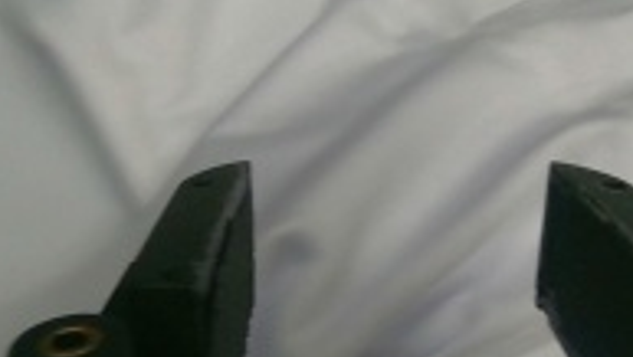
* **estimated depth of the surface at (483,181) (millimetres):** 195
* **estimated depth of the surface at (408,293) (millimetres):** 177
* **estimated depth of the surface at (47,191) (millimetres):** 189
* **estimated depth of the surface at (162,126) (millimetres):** 201
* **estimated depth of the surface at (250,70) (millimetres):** 213
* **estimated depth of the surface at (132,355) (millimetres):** 68
